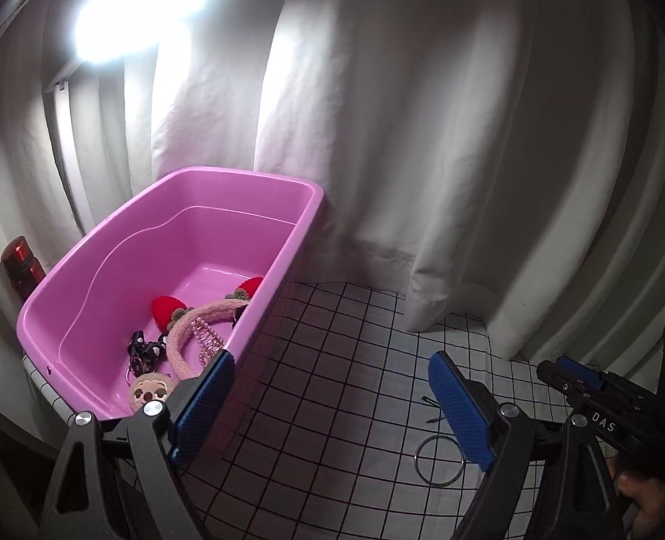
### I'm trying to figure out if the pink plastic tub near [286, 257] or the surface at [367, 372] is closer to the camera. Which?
pink plastic tub near [286, 257]

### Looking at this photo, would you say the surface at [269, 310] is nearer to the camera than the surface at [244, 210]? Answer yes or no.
yes

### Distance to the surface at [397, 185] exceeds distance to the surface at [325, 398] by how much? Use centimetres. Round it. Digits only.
6

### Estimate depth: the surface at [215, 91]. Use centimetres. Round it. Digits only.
32

